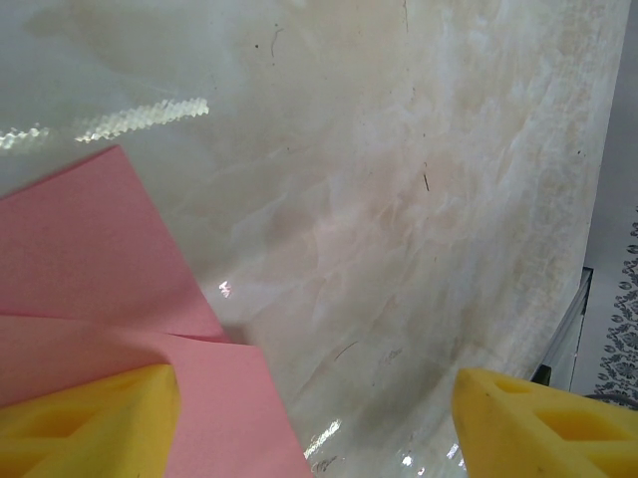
**Find the distance between pixel [608, 143] and the camera. (in cm)**
48.2

**What distance is there between the sheet near [90, 259] and pixel [466, 161] in cm?**
16.9

**Work out how far the sheet near [90, 259] is from the camera's viewpoint. (in cm)**
7.6

**Depth-wise, pixel [87, 237] or pixel [466, 161]: which comes first?**
pixel [87, 237]

**Which one is closer to the lens, pixel [614, 439] or pixel [257, 223], in this image?**
pixel [614, 439]

**Give the depth of pixel [529, 417] relative to the camera. (in cm)**
6.6

**Estimate how far from the lens pixel [428, 418] is. (in cm)**
22.7

**Q: distance between pixel [529, 417] and pixel [257, 223] in cm?**
7.3

